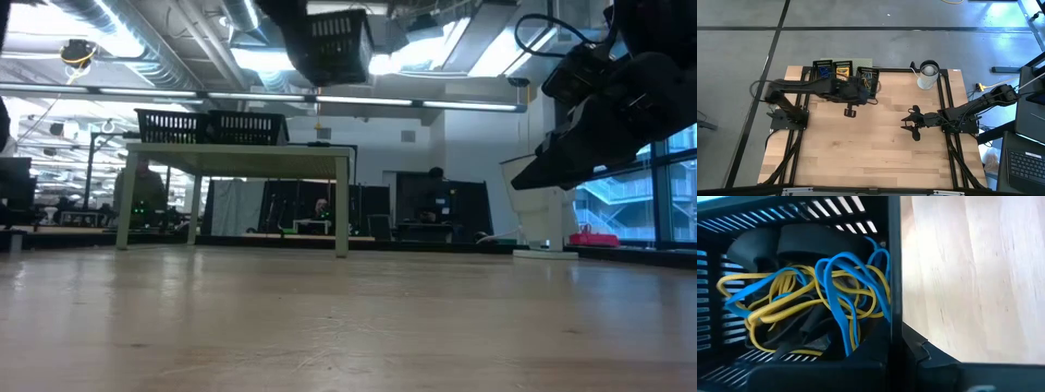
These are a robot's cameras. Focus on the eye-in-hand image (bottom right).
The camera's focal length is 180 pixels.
What depth would a depth sensor at the camera report for the spot at (727, 266)?
[A] 22.3 cm [B] 11.3 cm
A
Estimate depth: the spot at (911, 303).
[A] 35.6 cm [B] 121.1 cm [C] 65.7 cm [D] 223.3 cm
A
From this vantage point, how far off is the spot at (1029, 327)?
[A] 27.3 cm [B] 16.8 cm [C] 44.3 cm
A
Range to the spot at (880, 346)?
[A] 6.9 cm [B] 3.1 cm [C] 4.6 cm
A
depth from camera for the spot at (963, 315)
[A] 63.8 cm [B] 31.4 cm
B
